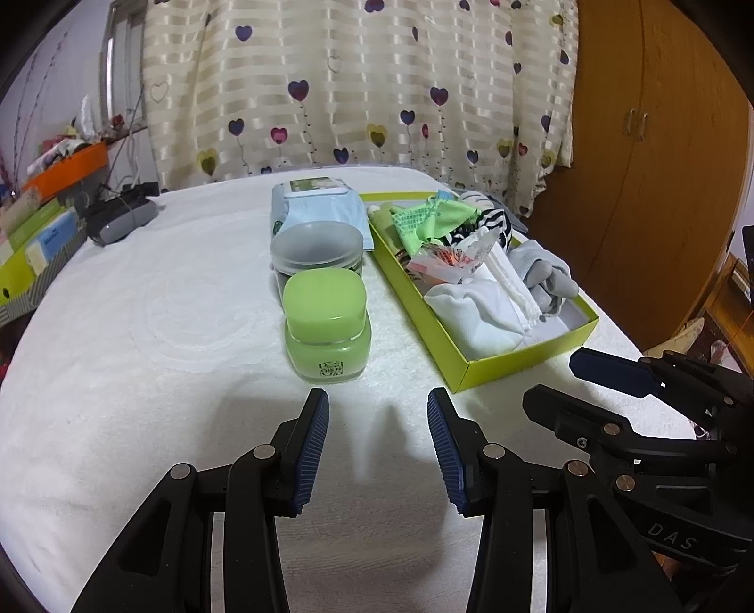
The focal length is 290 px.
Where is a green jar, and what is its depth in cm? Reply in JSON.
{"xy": [328, 330], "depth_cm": 15.1}
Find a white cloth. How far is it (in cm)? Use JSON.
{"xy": [475, 311], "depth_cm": 16.7}
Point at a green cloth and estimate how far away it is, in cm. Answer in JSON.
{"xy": [420, 224], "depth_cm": 25.1}
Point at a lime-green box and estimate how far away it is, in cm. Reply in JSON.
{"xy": [462, 373], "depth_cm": 16.7}
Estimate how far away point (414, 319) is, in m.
0.221
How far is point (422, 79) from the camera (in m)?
0.620
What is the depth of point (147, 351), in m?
0.188
